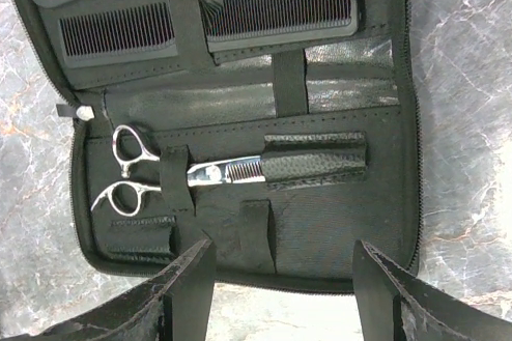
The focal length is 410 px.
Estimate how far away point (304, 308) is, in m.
0.234
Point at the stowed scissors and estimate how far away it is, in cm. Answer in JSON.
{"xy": [244, 170], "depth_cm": 21.9}
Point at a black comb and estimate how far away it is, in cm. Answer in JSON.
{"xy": [315, 7], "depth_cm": 18.5}
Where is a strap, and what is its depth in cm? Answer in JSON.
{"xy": [289, 64], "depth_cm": 20.1}
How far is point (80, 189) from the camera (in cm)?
26.7
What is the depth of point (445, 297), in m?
0.092
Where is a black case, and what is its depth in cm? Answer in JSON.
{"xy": [209, 94], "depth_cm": 22.4}
